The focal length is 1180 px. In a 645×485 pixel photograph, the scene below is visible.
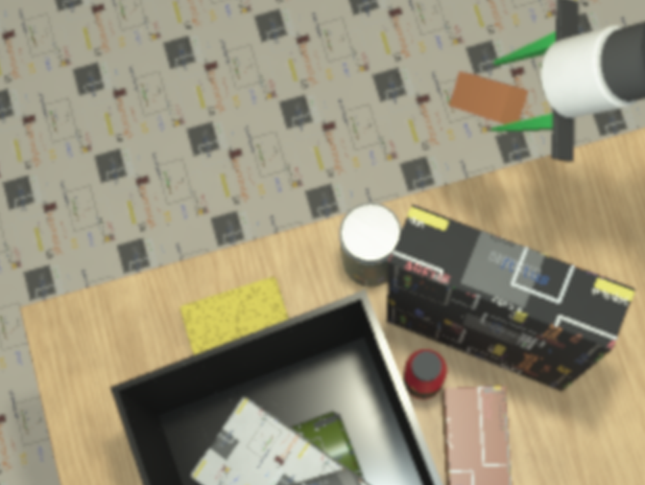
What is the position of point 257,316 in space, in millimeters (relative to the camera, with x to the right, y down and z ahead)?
(-72, 83, 1314)

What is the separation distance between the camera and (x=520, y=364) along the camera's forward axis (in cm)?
125.1

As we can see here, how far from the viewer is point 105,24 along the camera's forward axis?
218.0 centimetres

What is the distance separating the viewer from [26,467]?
1.982 m

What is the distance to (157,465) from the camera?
1171 mm

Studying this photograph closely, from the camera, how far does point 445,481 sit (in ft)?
4.212

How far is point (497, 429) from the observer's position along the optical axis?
1.228m

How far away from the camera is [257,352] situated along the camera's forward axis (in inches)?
46.47

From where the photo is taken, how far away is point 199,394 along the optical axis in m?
1.281

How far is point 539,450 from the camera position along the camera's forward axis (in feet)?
4.231

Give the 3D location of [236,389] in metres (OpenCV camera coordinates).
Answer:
(-0.096, 0.166, 1.318)

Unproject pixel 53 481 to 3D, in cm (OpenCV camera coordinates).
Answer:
(-45.9, 40.7, 197.3)

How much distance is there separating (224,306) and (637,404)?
46.7 centimetres
